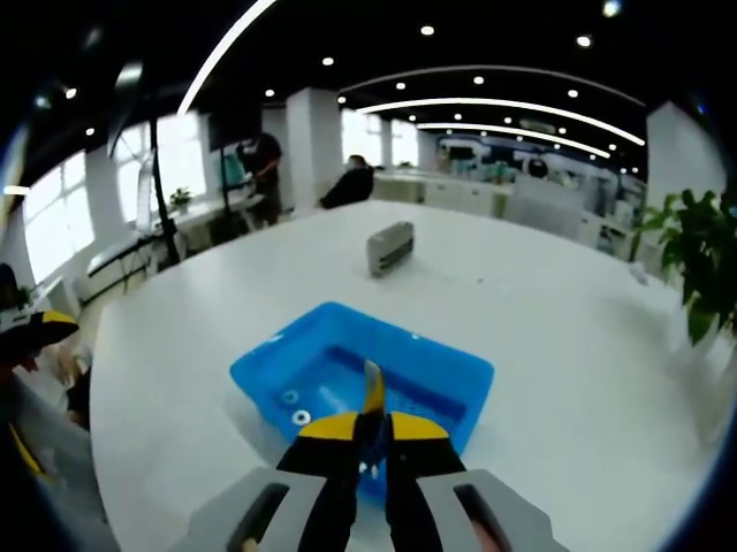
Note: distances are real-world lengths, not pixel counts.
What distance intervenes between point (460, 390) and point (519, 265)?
381 mm

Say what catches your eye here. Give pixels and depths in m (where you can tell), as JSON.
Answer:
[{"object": "tweezers", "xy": [371, 392]}, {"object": "blue container", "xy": [347, 368], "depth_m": 0.231}]

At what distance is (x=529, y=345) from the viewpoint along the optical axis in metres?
0.246

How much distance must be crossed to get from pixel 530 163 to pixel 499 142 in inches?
35.27

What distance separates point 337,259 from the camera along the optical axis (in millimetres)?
479

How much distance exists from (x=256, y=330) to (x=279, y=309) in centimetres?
5.0

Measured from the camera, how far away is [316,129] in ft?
10.522

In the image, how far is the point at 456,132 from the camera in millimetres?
4535

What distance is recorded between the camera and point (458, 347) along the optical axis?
25.4 centimetres

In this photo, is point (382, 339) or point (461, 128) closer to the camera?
point (382, 339)

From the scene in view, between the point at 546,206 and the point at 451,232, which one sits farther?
the point at 546,206

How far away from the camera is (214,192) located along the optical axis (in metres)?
3.288

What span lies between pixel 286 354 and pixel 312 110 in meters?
4.160

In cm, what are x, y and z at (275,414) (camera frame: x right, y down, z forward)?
(-6.2, 7.8, 13.5)

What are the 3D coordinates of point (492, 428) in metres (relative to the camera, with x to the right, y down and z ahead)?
(0.101, 0.113, 0.165)

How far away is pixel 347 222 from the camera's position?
0.734 metres

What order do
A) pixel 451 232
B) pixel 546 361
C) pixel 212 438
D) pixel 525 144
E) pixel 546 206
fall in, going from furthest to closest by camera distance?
pixel 525 144 → pixel 546 206 → pixel 451 232 → pixel 546 361 → pixel 212 438

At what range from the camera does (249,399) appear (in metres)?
0.196
